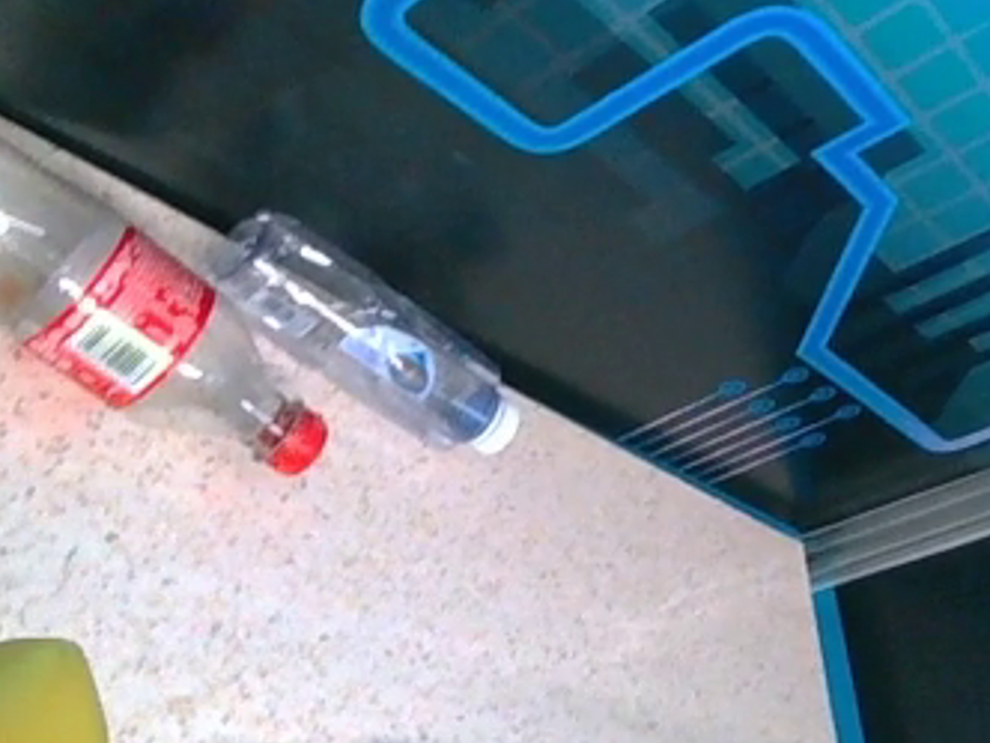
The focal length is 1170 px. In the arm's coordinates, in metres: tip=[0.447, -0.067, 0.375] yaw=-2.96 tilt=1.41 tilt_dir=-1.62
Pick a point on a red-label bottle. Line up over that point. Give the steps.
Red-label bottle: pixel (31, 267)
Going straight down, the gripper lands: left of the image
Error right in the image ~ 0.023 m
Error up in the image ~ 0.268 m
Image right, in the arm's axes = (cos(yaw), sin(yaw)) = (cos(-2.96), sin(-2.96)) = (-0.984, -0.181)
Image up, in the arm's axes = (-sin(yaw), cos(yaw)) = (0.181, -0.984)
Move = error right * image right + error up * image up = 0.023 * (-0.984, -0.181) + 0.268 * (0.181, -0.984) = (0.026, -0.268) m
New position = tip + move = (0.447, -0.067) + (0.026, -0.268) = (0.473, -0.335) m
Length of the move = sqrt(0.026**2 + (-0.268)**2) = 0.269 m
Lined up before the move (within 0.02 m)? 0.269 >= 0.02, so no
